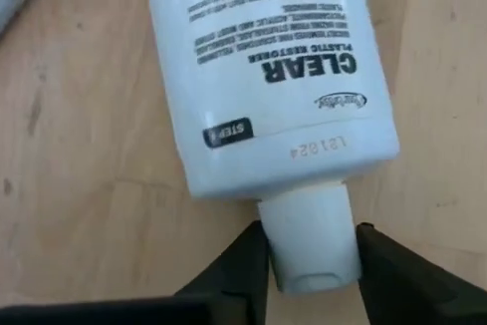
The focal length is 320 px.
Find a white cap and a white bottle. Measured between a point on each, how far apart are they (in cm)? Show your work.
White cap: pixel (306, 214), depth ≈ 8.7 cm
White bottle: pixel (277, 91), depth ≈ 7.7 cm
Difference in the image plane ≈ 3.1 cm
Depth difference = 8.7 − 7.7 = 1.0 cm
Total distance = √(difference in the image plane² + depth difference²) = √(3.1² + 1.0²) = 3.3 cm
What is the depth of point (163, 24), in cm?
8.7
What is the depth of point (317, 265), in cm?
8.7
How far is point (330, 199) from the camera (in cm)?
8.8
